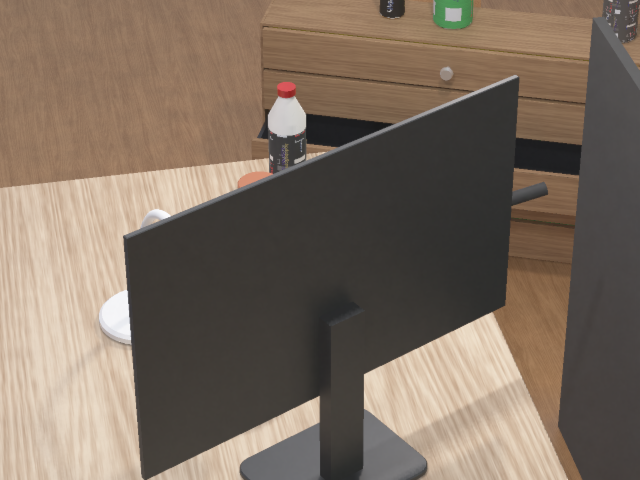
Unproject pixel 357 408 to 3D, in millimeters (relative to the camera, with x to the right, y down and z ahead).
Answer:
(50, 224, 2599)

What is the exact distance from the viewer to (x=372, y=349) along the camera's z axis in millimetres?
2603

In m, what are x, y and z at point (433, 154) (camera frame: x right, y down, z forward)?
(0.145, -0.109, 2.494)

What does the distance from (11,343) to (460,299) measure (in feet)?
2.29

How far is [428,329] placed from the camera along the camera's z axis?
2.66m

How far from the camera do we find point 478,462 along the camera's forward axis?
2.69 meters

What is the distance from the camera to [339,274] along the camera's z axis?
249.1cm

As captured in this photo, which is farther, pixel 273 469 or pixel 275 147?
pixel 275 147

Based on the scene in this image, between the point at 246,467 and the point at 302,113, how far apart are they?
0.73m

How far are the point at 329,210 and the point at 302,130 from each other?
2.564 feet

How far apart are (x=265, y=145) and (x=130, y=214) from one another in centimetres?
96.7

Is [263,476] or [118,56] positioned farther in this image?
[118,56]

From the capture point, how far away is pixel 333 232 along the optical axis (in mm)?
2446

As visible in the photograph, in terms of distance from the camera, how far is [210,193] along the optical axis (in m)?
3.24

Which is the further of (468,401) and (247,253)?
(468,401)

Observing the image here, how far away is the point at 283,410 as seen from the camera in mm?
2548

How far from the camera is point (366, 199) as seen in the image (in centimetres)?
245.5
